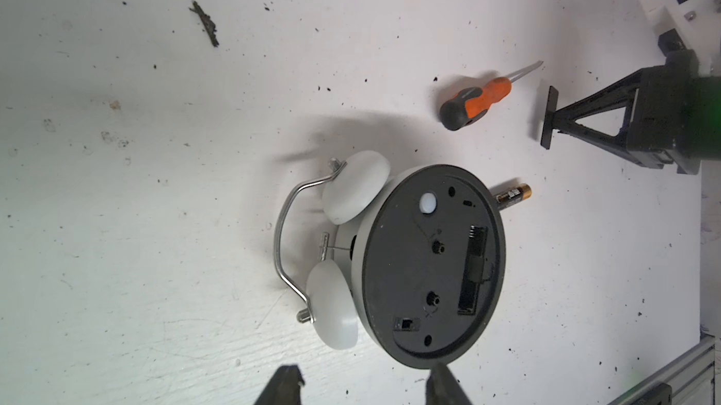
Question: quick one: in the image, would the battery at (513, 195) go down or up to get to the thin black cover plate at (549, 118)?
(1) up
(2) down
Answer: 1

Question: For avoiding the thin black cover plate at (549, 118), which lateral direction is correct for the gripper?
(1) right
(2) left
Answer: 2

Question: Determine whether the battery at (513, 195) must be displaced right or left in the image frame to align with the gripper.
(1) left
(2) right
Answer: 1

